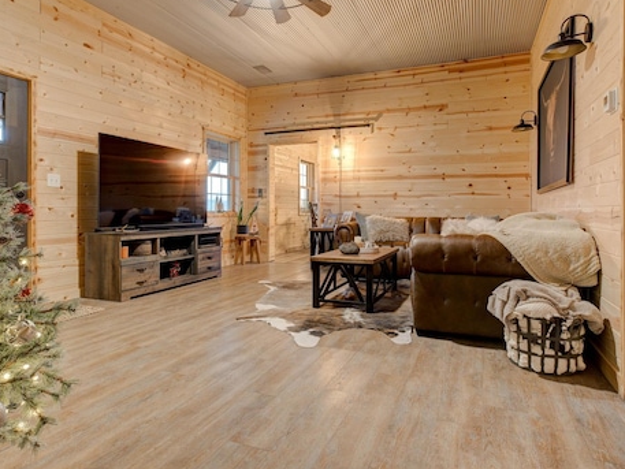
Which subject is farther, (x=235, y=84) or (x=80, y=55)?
(x=235, y=84)

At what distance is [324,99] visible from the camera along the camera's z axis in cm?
648

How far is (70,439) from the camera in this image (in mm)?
1605

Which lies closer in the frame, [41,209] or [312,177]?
[41,209]

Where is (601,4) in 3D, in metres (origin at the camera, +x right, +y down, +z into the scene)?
(1.71, -1.36, 2.23)

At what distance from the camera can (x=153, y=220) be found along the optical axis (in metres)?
4.56

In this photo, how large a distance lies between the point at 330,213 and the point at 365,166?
3.19ft

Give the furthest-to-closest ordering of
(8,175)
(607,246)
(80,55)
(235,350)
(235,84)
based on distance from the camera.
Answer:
1. (235,84)
2. (80,55)
3. (8,175)
4. (235,350)
5. (607,246)

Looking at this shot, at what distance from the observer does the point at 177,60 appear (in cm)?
531

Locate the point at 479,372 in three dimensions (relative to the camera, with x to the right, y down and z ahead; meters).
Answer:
(0.93, 0.76, 2.19)

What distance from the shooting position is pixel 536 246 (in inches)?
93.2

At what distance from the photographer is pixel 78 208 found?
4.10m

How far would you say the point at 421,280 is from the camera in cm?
272

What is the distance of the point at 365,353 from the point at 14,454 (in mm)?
1748

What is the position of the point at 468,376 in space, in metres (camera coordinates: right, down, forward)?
(0.84, 0.77, 2.15)

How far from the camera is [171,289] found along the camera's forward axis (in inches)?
181

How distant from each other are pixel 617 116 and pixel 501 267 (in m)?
1.04

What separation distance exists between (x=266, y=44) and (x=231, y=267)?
3.37 m

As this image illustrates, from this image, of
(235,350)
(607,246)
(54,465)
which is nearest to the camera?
(54,465)

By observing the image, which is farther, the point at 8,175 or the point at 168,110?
the point at 168,110

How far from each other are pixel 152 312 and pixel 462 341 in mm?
2599

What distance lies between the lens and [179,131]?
5405mm

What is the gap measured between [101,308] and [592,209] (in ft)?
13.1
